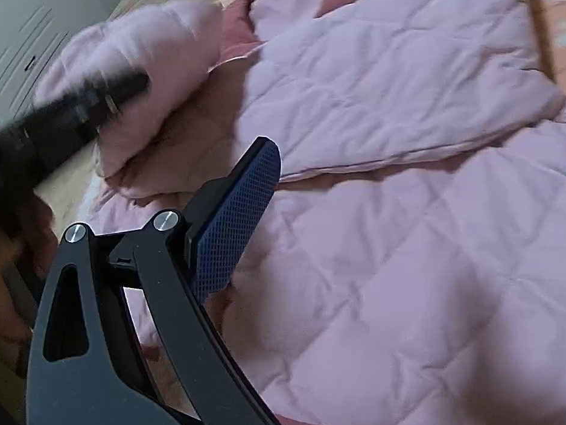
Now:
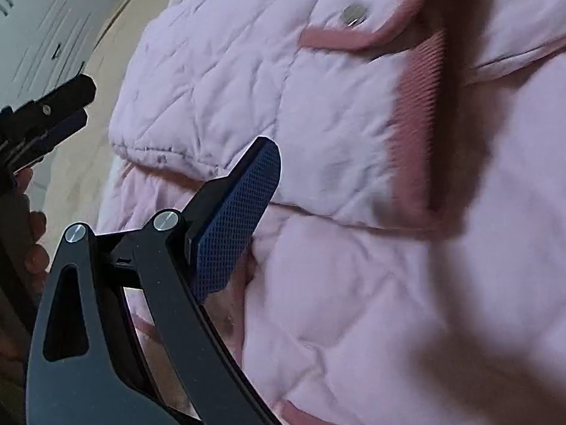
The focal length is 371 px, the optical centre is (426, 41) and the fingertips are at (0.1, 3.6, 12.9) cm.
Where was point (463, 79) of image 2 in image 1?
[405, 159]
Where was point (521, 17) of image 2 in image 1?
[458, 119]
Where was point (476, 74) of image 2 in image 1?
[417, 156]
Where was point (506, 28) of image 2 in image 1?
[445, 125]
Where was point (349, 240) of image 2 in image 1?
[315, 273]
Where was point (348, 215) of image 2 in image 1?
[314, 254]
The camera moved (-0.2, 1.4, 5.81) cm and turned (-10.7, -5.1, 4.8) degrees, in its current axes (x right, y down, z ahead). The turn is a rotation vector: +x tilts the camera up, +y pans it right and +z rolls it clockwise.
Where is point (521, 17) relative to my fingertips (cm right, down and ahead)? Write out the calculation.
Match in image 1: (458, 119)
Lens distortion: small
With the camera's turn undone = (458, 119) rotated by (10.7, 5.1, -4.8) degrees = (494, 45)
Disparity in y = 45 - 17 = 28 px
Pixels from centre = 45 - 41 = 4 px
Depth = (focal length * move down - pixels from centre * move ahead) / disparity = (371 * 1.4 - 4 * 5.81) / 28 = (519.4 - 23.24) / 28 = 496.16 / 28 = 17.7 cm
Right of the camera = (x - centre x) * depth / focal length = (521 - 426) * 17.7 / 371 = 4.5 cm
Down from the camera = (y - centre y) * depth / focal length = (17 - 41) * 17.7 / 371 = -1.1 cm
Offset = (right, down, depth) - fingertips = (4.5, -1.1, 17.7) - (0.1, 3.6, 12.9) = (4.4, -4.7, 4.8) cm
Between the fingers? no
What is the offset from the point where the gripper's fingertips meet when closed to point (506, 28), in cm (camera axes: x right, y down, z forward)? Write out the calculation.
Match in image 1: (445, 125)
Lens distortion: too large to triangulate
Depth by eye: about 17.5 cm
Right of the camera = (x - centre x) * depth / focal length = (506 - 426) * 17.5 / 371 = 3.8 cm
Down from the camera = (y - centre y) * depth / focal length = (28 - 41) * 17.5 / 371 = -0.6 cm
Offset = (right, down, depth) - fingertips = (3.8, -0.6, 17.5) - (0.1, 3.6, 12.9) = (3.7, -4.2, 4.6) cm
Between the fingers? no
